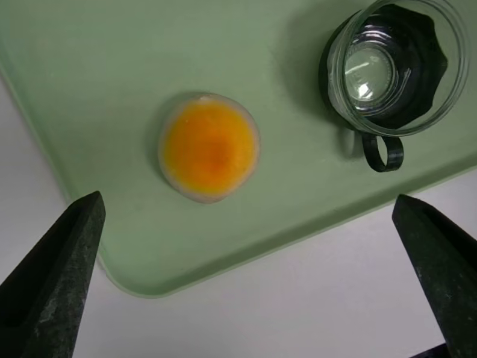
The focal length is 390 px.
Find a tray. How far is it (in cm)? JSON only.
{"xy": [102, 59], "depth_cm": 24.3}
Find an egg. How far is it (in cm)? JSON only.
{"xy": [209, 142], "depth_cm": 23.0}
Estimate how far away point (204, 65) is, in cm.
25.0
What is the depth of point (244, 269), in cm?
28.8
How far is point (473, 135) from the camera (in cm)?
27.8
